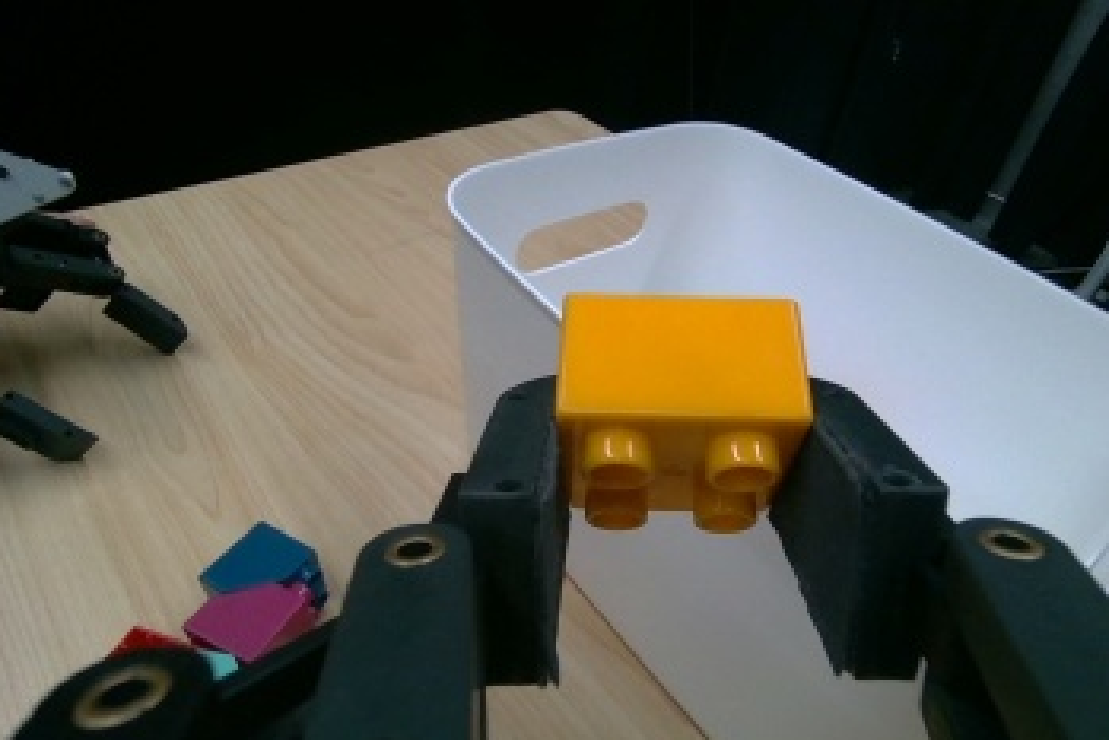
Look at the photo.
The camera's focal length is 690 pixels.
**Please work out how wide the orange block seen at (684, 401) is. [centimeters] Leave out the unit.**
3.2

**Along the viewing direction, how far away is the white bin seen at (1053, 411)? [centimeters] Leave out the unit.**
28.3

**Checking: how far is the orange block seen at (684, 401) from my camera right now? [centimeters] Leave out the unit.**
8.7

